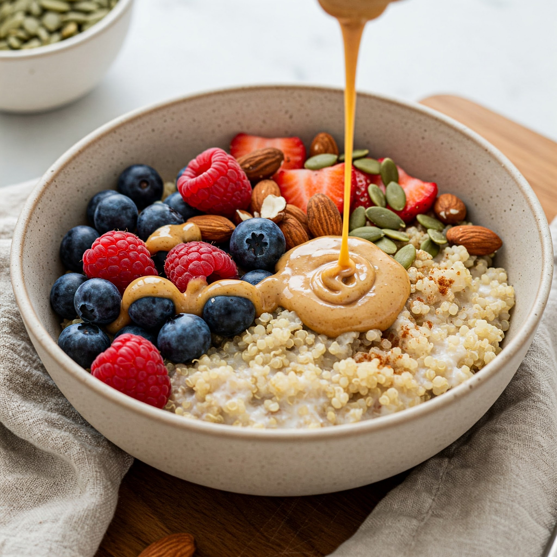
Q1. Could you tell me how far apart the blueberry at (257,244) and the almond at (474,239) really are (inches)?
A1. 3

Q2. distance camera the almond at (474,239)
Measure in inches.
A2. 13

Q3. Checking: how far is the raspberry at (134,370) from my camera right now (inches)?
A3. 11

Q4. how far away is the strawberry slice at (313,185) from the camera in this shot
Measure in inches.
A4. 14

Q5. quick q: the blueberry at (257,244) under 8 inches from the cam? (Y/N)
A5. N

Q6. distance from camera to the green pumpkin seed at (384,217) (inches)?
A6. 14

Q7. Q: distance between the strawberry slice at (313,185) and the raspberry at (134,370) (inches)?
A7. 4

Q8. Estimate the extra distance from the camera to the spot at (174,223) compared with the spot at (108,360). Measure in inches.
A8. 2

